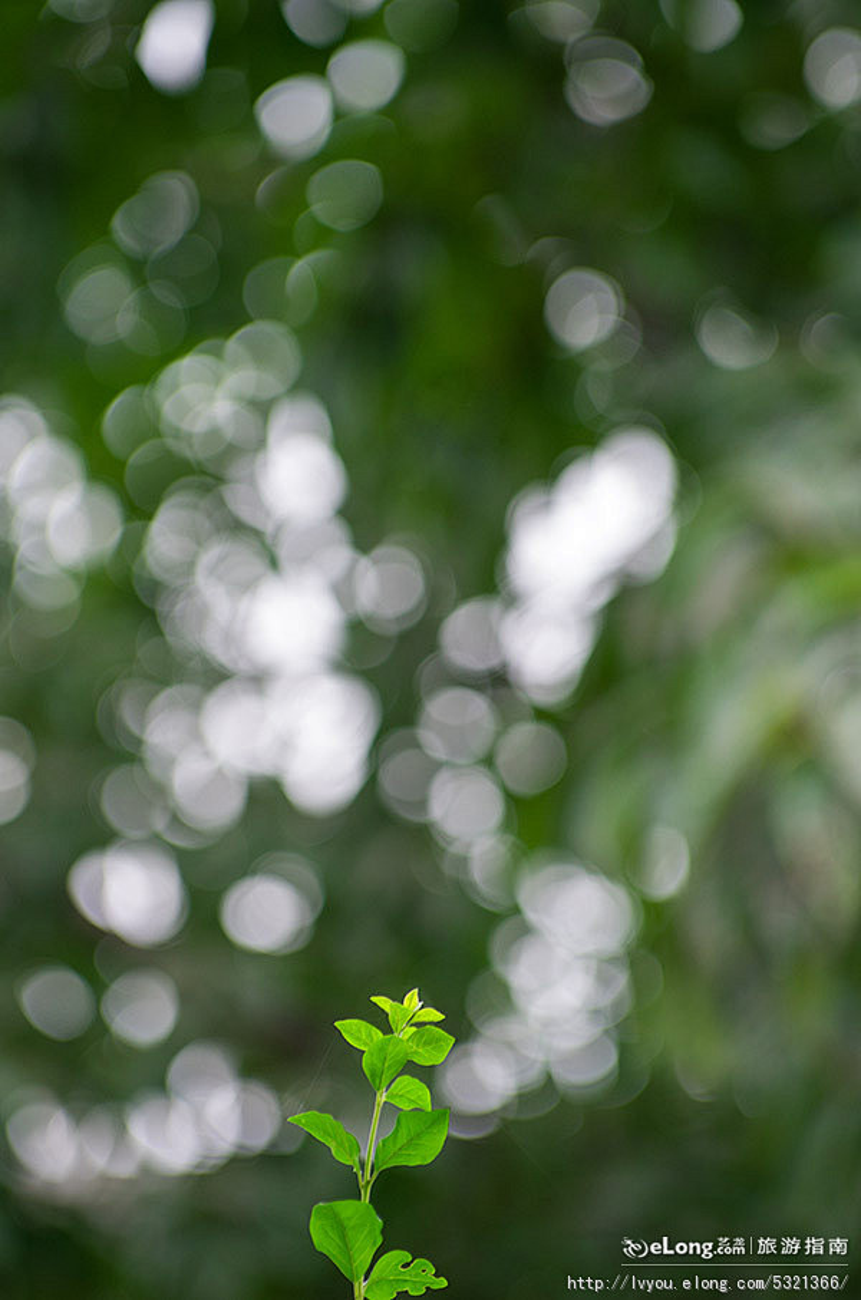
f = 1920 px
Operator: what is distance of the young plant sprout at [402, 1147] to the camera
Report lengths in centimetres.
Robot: Roughly 78.3 cm
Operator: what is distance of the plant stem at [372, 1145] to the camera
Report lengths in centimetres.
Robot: Roughly 78.7 cm
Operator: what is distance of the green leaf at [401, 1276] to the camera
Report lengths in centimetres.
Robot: Roughly 79.7 cm
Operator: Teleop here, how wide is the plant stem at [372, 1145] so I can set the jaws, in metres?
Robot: Roughly 0.003 m
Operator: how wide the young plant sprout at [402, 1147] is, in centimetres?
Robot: Roughly 6.1 cm
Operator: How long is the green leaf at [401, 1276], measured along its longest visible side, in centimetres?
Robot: Roughly 3.1 cm
